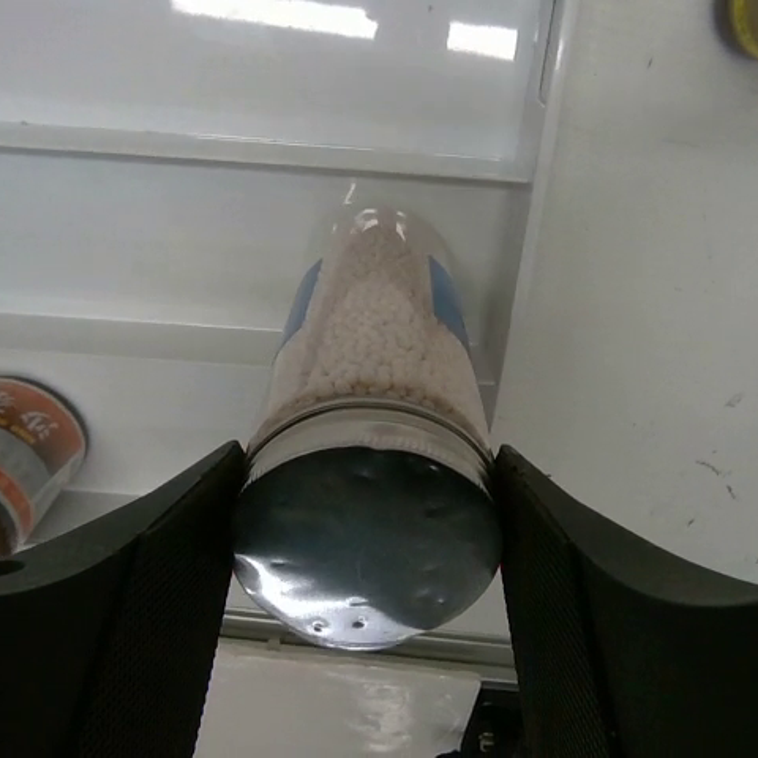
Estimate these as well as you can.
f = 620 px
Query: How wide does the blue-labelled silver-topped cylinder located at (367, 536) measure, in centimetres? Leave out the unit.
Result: 5.0
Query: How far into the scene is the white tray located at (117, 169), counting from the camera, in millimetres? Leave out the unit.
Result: 236
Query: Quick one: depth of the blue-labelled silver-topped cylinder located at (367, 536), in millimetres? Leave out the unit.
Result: 121
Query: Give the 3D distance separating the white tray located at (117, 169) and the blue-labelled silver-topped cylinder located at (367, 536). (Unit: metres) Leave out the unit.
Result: 0.190
